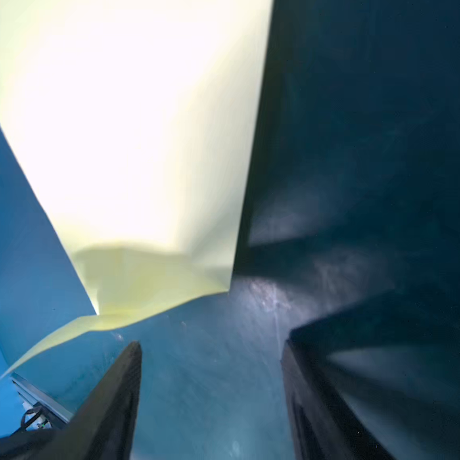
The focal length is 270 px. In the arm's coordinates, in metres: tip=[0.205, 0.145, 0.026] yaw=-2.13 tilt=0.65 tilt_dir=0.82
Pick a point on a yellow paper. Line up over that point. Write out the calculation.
Yellow paper: pixel (118, 75)
Going straight down, the gripper lands at: (229, 323)
Error right in the picture ≈ -0.030 m
Error up in the picture ≈ 0.086 m
Picture right, in the arm's axes = (cos(yaw), sin(yaw)) = (cos(-2.13), sin(-2.13)) = (-0.531, -0.848)
Picture up, in the arm's axes = (-sin(yaw), cos(yaw)) = (0.848, -0.531)
Move = error right · picture right + error up · picture up = -0.030 · (-0.531, -0.848) + 0.086 · (0.848, -0.531) = (0.089, -0.020) m
Target = tip + move = (0.205, 0.145) + (0.089, -0.020) = (0.294, 0.125) m
Distance to move = √(0.089² + (-0.020)²) = 0.091 m
Lined up already (within 0.02 m)? 0.091 ≥ 0.02, so no
